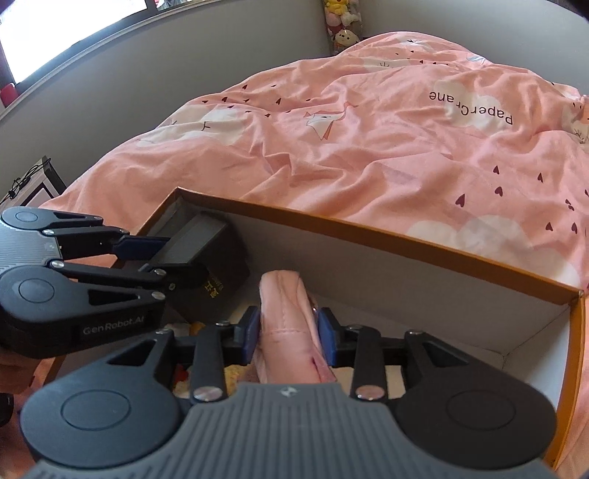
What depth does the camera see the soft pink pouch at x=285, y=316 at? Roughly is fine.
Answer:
13 centimeters
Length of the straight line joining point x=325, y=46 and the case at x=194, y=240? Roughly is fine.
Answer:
219 centimeters
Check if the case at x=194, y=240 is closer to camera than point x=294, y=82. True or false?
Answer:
true
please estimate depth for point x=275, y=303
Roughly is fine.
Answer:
14 centimeters
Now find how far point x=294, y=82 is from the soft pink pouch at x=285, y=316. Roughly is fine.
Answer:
57 centimeters
